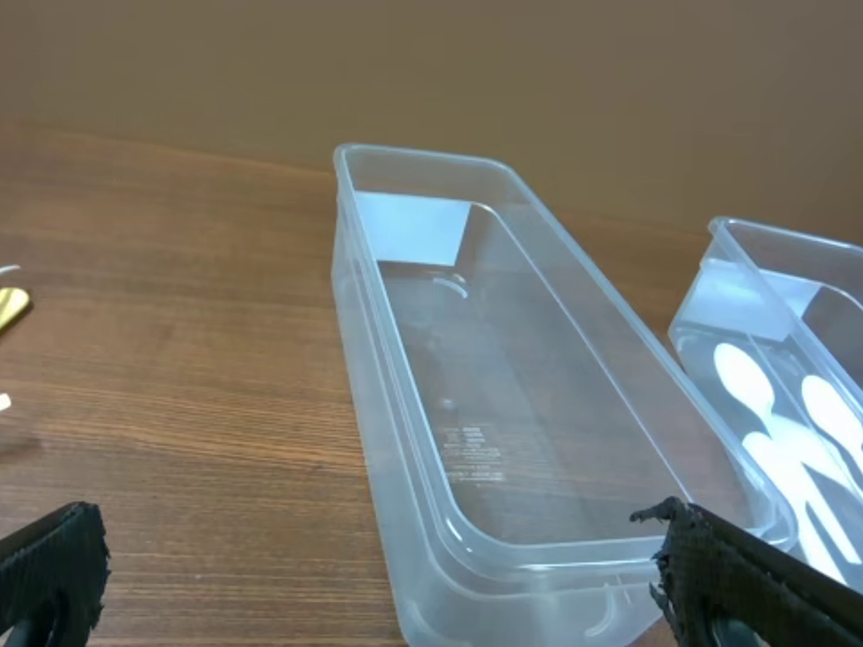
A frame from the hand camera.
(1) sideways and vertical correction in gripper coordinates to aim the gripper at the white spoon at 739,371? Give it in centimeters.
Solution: Shift 26.2 centimeters right and 14.8 centimeters down.
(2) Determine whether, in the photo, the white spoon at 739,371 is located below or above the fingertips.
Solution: The white spoon at 739,371 appears above the fingertips in the photo.
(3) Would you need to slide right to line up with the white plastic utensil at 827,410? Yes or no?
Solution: yes
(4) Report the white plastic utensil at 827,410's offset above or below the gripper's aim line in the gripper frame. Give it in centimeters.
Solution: Shift 14.9 centimeters down.
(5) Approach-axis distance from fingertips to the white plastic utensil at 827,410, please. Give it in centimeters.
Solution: Something like 25.2 centimeters.
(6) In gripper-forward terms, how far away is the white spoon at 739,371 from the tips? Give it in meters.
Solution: The white spoon at 739,371: 0.302 meters.
